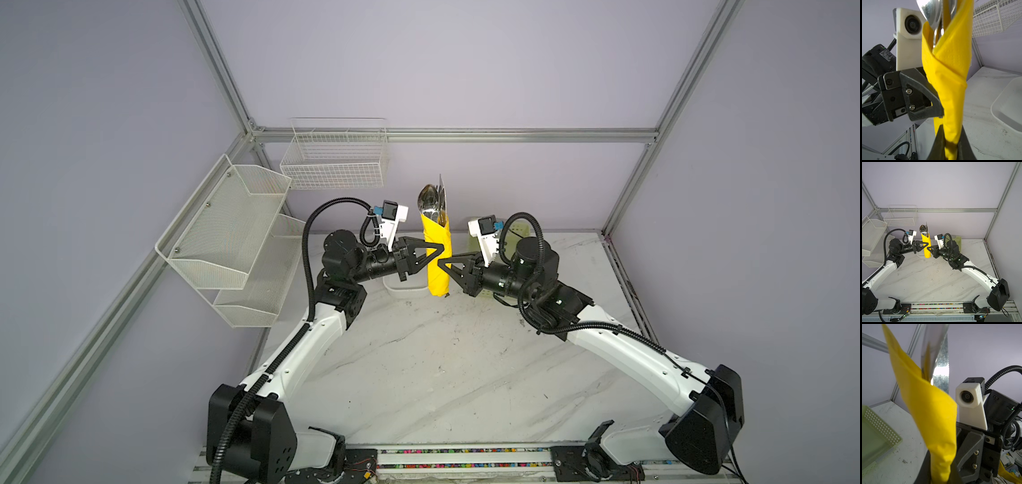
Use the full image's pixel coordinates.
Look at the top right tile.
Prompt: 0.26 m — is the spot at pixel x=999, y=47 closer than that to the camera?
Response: nope

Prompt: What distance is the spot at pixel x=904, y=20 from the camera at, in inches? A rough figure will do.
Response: ~5 in

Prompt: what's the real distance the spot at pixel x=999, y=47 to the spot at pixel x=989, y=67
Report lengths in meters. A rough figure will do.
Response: ~0.21 m

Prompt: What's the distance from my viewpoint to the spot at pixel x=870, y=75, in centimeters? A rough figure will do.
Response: ~20 cm

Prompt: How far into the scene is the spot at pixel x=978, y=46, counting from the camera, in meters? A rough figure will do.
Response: ~0.70 m

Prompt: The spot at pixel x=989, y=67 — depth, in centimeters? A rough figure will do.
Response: ~72 cm

